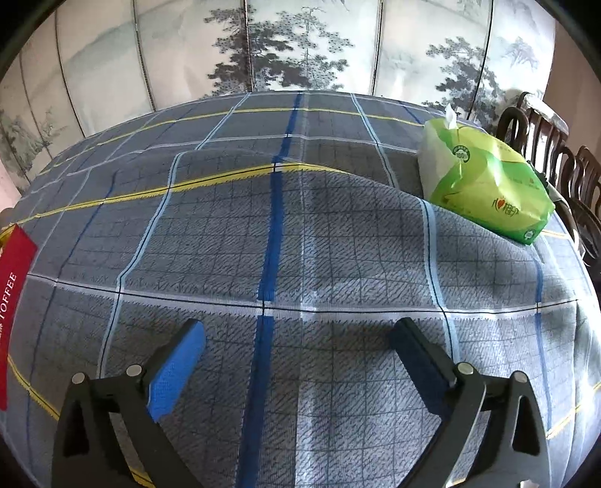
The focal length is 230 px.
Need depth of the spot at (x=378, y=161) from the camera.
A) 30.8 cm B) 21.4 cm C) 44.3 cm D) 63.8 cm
B
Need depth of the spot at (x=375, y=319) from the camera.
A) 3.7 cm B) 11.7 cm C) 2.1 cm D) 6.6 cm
B
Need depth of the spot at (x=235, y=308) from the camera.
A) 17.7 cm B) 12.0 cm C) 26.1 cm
B
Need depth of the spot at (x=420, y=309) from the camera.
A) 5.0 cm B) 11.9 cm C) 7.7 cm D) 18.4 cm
B
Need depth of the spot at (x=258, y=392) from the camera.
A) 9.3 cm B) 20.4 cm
A
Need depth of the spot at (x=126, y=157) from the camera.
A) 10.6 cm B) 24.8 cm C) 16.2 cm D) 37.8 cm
B
